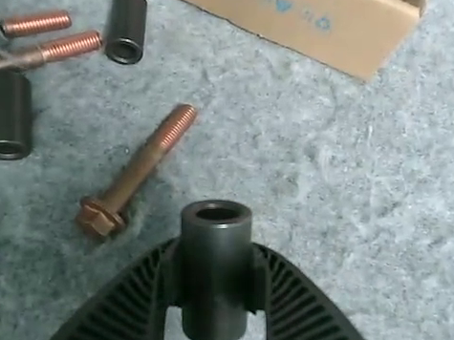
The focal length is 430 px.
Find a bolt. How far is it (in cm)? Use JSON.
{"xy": [99, 219], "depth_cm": 16.4}
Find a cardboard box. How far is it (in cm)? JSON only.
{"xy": [344, 20], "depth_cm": 20.9}
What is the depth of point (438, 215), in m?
0.213
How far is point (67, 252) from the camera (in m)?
0.169
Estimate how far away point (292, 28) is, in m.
0.223
